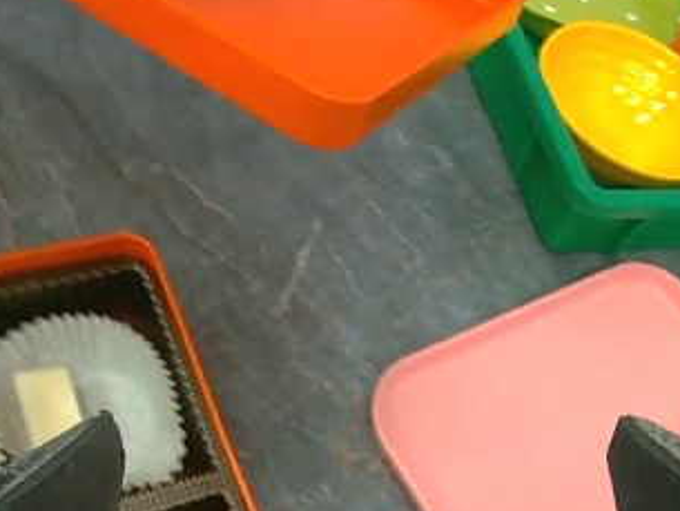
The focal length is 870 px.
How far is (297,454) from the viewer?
0.382 metres

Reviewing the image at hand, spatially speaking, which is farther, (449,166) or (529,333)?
(449,166)

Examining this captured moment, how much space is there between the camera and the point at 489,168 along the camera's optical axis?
52.5cm

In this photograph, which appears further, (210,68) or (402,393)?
(402,393)

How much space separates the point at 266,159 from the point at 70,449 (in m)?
0.361

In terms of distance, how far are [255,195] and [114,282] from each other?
0.121 metres

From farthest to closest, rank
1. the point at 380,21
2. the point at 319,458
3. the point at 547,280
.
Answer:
the point at 547,280
the point at 319,458
the point at 380,21

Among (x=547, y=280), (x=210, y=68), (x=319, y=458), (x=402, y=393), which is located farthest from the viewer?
(x=547, y=280)

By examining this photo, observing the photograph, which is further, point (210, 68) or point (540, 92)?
point (540, 92)

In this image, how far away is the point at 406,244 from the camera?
47.2 centimetres

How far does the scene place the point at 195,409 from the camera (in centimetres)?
33.3

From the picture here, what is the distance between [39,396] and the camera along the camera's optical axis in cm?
34.3

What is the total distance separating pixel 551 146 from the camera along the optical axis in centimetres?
46.0

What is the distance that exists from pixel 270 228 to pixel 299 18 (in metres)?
0.151

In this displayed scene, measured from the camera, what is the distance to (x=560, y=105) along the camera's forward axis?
1.678 feet

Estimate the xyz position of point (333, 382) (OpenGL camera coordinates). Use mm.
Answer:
(-3, -60, -409)

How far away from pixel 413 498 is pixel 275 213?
167mm

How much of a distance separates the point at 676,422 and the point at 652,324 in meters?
0.060

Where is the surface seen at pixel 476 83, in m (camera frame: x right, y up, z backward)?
(0.087, 0.108, -0.562)

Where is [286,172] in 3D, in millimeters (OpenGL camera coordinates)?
(-28, 44, -479)

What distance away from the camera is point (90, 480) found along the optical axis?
13.3 centimetres

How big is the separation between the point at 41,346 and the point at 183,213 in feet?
0.379

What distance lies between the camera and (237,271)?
433 millimetres
